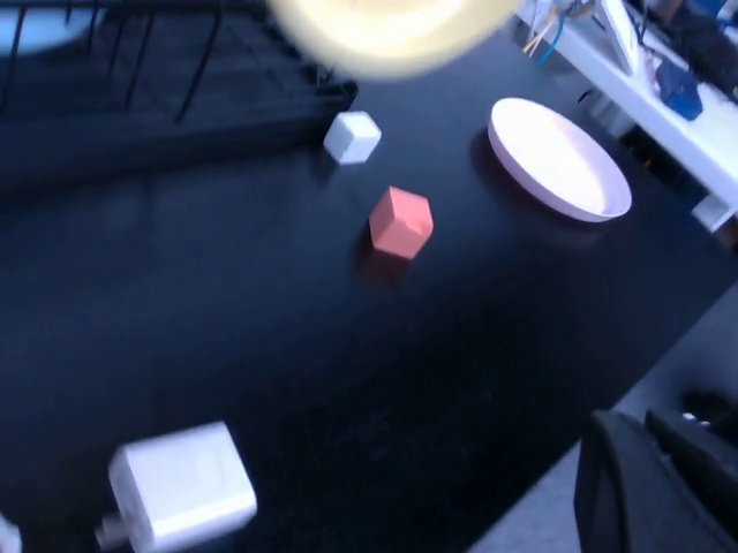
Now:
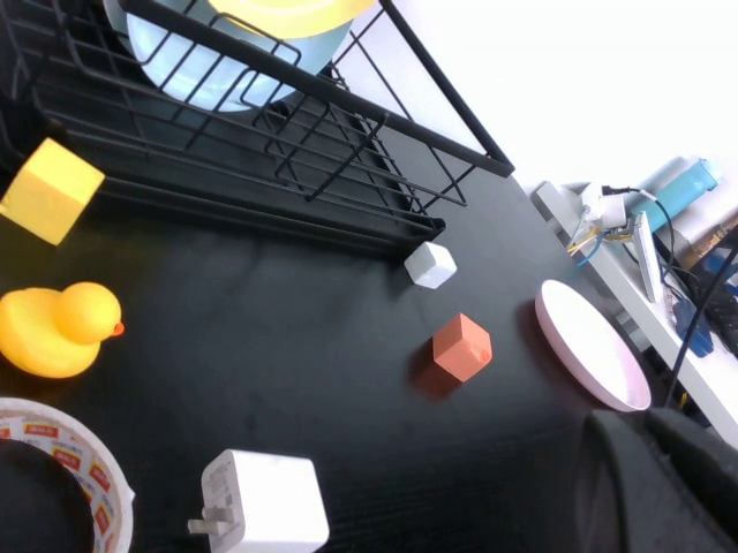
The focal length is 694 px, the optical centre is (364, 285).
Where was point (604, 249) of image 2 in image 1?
[569, 30]
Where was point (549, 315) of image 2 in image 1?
[503, 144]
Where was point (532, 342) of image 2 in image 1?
[488, 180]
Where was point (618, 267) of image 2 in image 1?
[587, 47]
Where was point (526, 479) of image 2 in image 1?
[494, 339]
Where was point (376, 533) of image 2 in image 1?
[327, 463]
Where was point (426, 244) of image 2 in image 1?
[339, 117]
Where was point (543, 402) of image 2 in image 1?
[507, 245]
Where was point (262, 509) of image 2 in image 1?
[171, 506]
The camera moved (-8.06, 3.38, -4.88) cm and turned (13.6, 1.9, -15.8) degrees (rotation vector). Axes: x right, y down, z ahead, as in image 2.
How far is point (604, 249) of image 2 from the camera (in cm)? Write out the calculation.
Match in image 1: (569, 30)
Lens distortion: small
Corrected for the turn = (569, 30) rotated by (-13.6, -1.9, 15.8) degrees = (572, 262)
Shift in x = 572 - 604 = -32 px
Pixels from centre = 572 - 364 = 208 px
Depth = (focal length * move right - pixels from centre * move ahead) / shift = (694 * (-8.06) - 208 * (-4.88)) / (-32) = (-5593.64 - (-1015.04)) / (-32) = -4578.6 / (-32) = 143.1 cm
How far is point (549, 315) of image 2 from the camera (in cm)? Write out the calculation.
Match in image 1: (503, 144)
Lens distortion: small
Corrected for the turn = (503, 144) rotated by (-13.6, -1.9, 15.8) degrees = (488, 348)
Shift in x = 488 - 549 = -61 px
Pixels from centre = 488 - 364 = 124 px
Depth = (focal length * move right - pixels from centre * move ahead) / shift = (694 * (-8.06) - 124 * (-4.88)) / (-61) = (-5593.64 - (-605.12)) / (-61) = -4988.52 / (-61) = 81.8 cm
